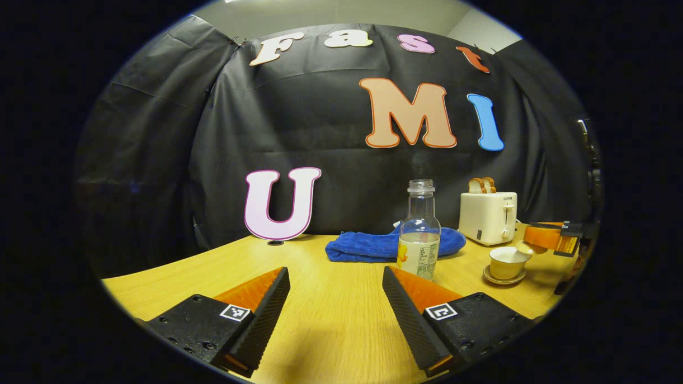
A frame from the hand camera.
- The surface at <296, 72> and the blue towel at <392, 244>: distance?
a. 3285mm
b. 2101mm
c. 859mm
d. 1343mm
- c. 859mm
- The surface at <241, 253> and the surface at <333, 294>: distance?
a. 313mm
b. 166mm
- a. 313mm
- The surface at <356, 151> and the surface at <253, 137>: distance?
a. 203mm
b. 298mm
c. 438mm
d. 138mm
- c. 438mm
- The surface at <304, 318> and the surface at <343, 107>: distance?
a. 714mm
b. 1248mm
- a. 714mm
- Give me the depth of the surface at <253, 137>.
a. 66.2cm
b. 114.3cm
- a. 66.2cm
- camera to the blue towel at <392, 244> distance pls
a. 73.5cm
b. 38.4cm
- b. 38.4cm
